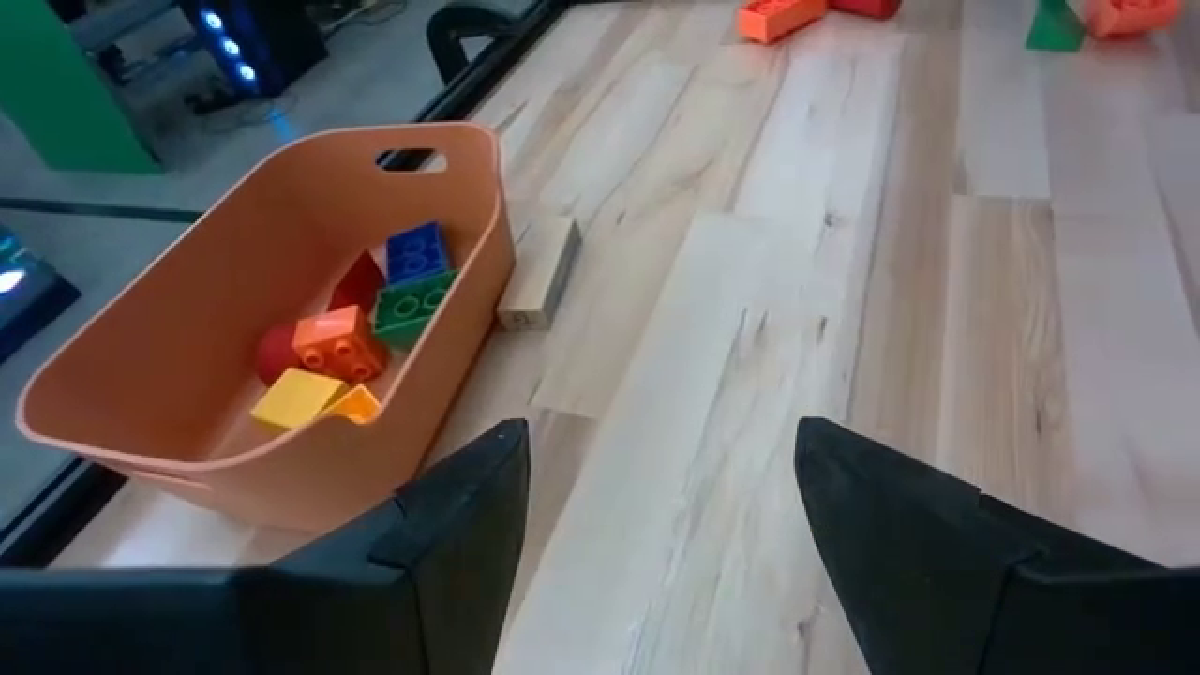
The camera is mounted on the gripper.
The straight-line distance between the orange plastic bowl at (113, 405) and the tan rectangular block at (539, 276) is 19.7 cm.
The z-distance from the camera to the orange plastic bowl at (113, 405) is 25.9 cm.
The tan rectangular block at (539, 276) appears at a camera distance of 32.0 cm.
